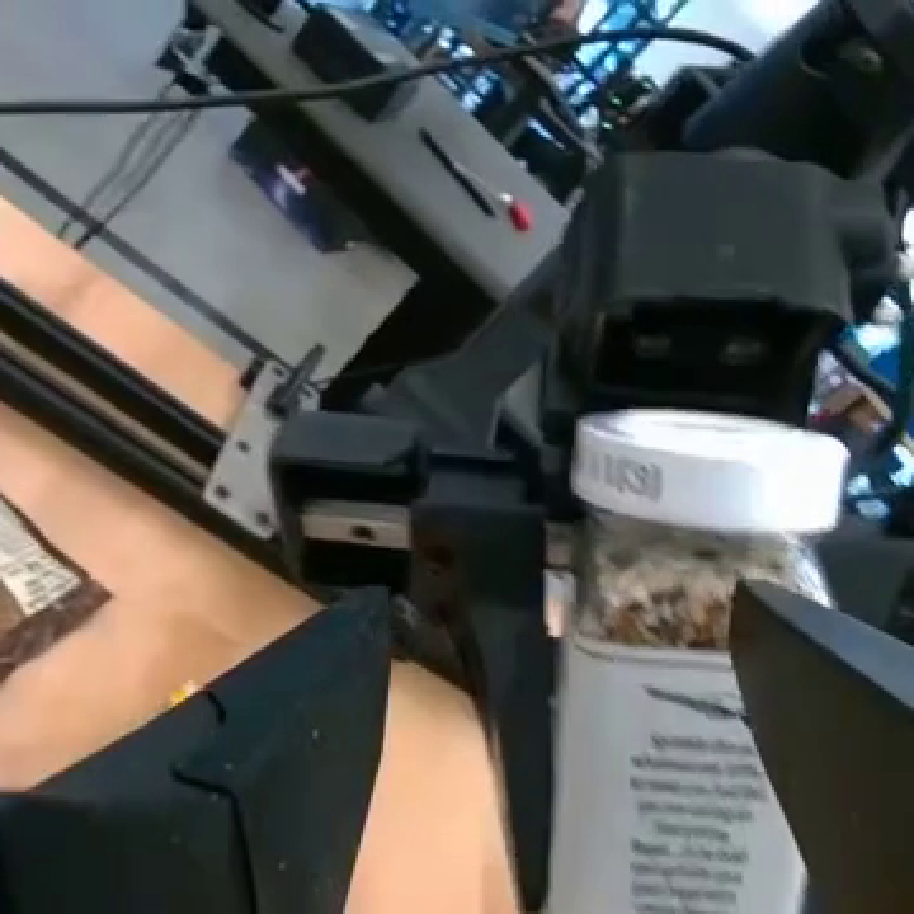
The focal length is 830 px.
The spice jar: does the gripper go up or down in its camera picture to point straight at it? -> up
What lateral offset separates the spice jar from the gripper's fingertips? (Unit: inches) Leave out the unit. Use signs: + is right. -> 0.9
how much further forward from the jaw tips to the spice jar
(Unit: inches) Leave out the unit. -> 0.6
